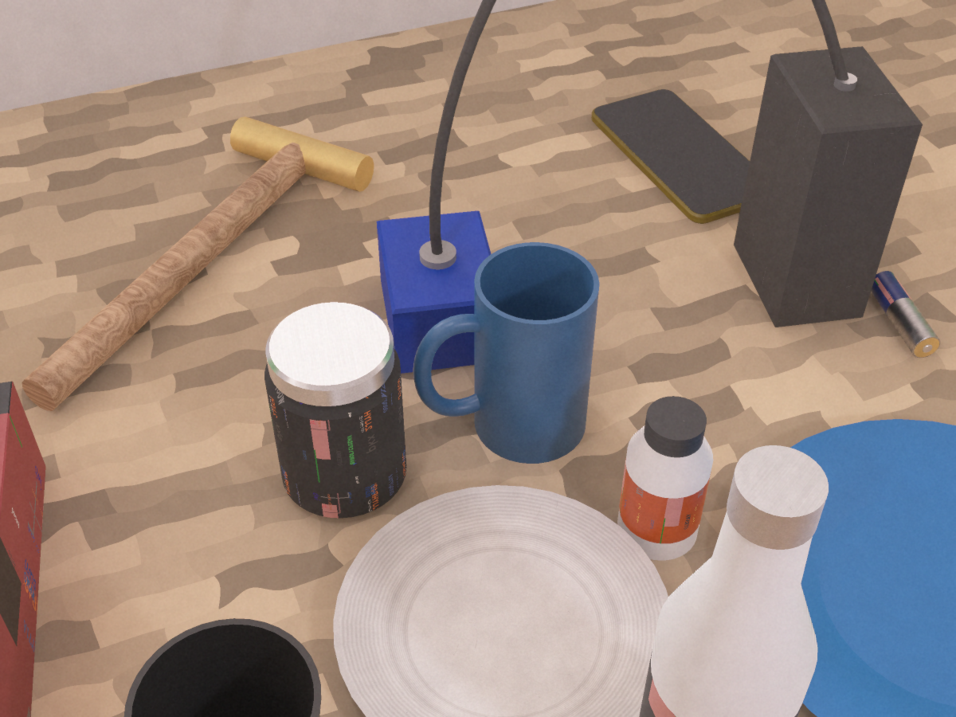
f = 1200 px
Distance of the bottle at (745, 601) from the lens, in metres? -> 0.409 meters.
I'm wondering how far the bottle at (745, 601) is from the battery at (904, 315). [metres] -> Around 0.409 meters.
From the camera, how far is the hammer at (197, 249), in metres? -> Its depth is about 0.795 meters.
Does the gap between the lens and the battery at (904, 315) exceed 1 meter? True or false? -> False
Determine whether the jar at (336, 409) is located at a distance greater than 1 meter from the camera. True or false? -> False
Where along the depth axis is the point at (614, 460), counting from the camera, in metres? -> I'd say 0.695 meters.
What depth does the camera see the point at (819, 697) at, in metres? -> Approximately 0.571 meters.
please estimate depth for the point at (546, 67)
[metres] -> The depth is 1.002 meters.
